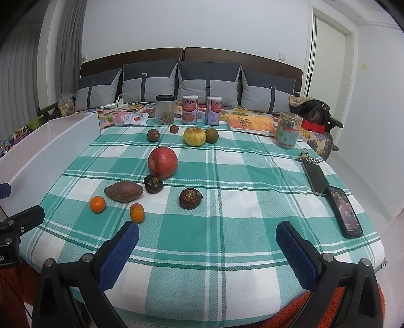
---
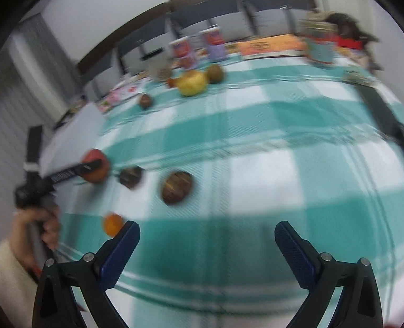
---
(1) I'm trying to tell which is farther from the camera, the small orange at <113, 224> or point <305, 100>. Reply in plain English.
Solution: Point <305, 100> is the more distant one.
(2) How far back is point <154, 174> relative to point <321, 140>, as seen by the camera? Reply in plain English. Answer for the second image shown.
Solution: 0.07m more distance.
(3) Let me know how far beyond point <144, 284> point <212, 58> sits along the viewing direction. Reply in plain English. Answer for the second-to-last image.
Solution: 1.19m, approximately.
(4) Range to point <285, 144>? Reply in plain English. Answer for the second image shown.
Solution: Somewhere near 0.18m.
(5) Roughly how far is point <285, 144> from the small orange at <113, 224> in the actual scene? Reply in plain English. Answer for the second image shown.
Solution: I'd say 0.24m.
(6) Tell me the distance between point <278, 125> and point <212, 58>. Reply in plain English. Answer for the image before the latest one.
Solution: About 1.21m apart.
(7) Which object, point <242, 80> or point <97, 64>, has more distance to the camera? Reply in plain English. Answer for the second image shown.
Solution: The more distant is point <97, 64>.
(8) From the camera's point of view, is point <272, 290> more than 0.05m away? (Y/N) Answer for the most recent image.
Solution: Y
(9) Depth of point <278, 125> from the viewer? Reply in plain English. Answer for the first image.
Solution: That's 0.55m.
